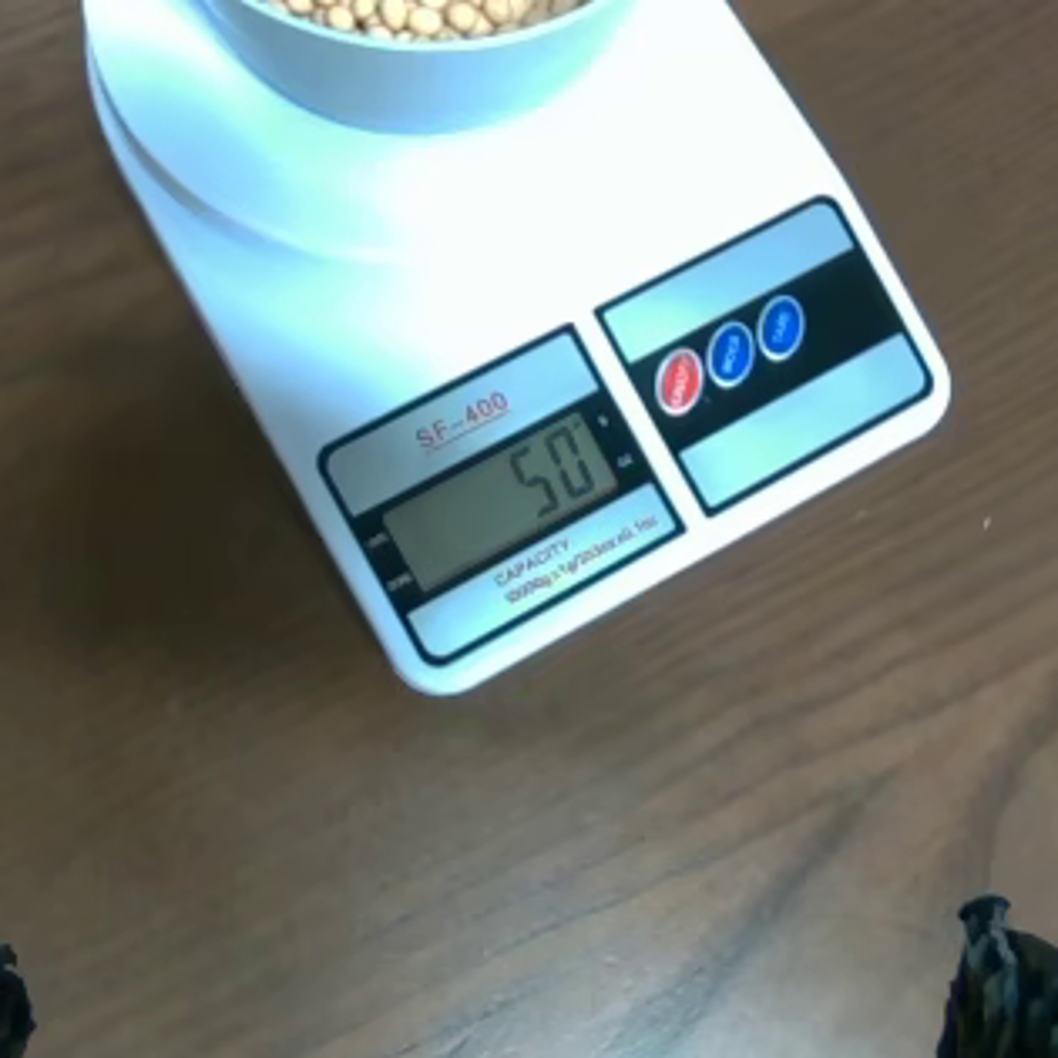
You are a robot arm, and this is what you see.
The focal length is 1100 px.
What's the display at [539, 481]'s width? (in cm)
About 2.0cm.

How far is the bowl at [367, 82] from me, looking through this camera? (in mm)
About 207mm.

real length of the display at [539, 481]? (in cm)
About 5.1cm.

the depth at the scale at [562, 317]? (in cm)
About 25.2cm.

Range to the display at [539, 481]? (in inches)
About 9.8in.

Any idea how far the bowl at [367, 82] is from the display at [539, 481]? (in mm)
About 90mm.

